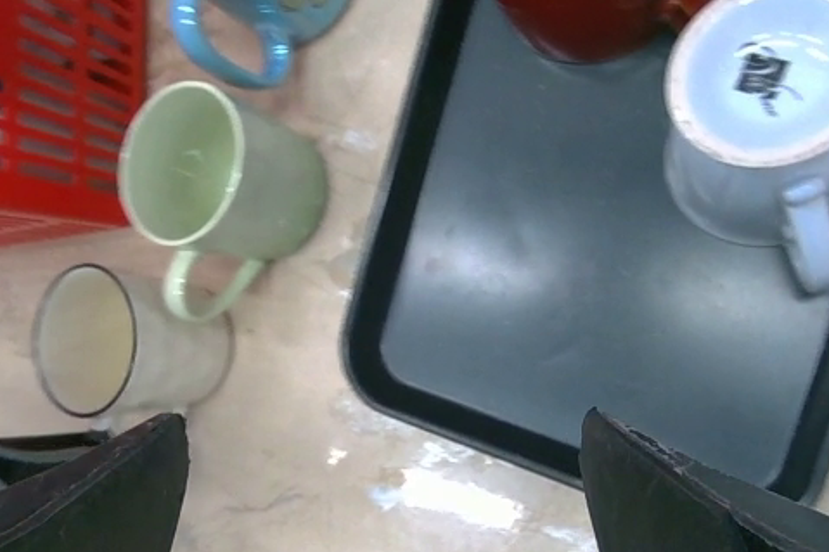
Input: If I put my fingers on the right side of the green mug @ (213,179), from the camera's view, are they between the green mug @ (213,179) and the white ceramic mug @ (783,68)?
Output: yes
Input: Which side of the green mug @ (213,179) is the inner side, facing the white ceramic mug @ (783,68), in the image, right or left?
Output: right
